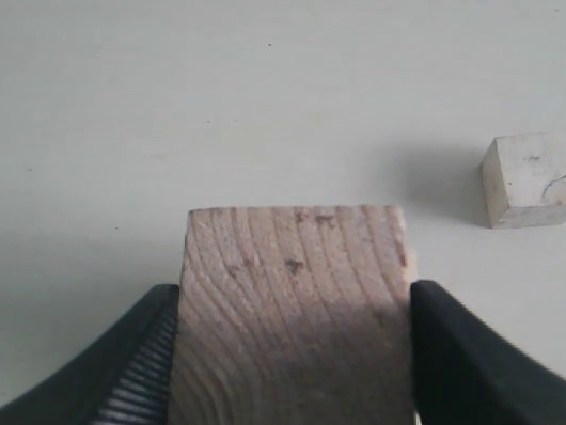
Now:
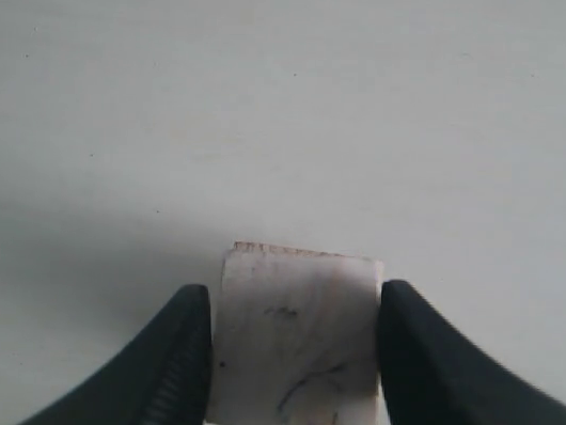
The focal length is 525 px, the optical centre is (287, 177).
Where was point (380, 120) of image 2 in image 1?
[381, 85]
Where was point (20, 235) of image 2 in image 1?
out of view
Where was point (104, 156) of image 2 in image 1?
[45, 169]
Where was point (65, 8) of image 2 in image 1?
out of view
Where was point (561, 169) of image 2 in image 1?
out of view
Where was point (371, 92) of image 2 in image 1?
[365, 54]
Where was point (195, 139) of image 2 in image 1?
[157, 135]
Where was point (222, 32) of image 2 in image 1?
[179, 8]
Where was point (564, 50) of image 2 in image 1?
out of view
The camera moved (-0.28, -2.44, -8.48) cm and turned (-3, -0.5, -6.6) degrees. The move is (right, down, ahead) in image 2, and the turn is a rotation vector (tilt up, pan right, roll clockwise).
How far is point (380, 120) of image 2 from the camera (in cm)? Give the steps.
In image 1: (381, 85)
Lens distortion: small
Without the rotation = (381, 85) rotated by (3, 0.5, 6.6) degrees = (398, 68)
Disparity in y = 68 - 120 = -52 px
Pixels from centre = 68 - 177 = -109 px
Depth = (focal length * move down - pixels from centre * move ahead) / disparity = (525 * (-2.44) - (-109) * (-8.48)) / (-52) = (-1281 - 924.32) / (-52) = -2205.32 / (-52) = 42.4 cm
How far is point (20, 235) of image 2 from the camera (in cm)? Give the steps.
In image 1: out of view, so can't triangulate
Depth: about 42.2 cm
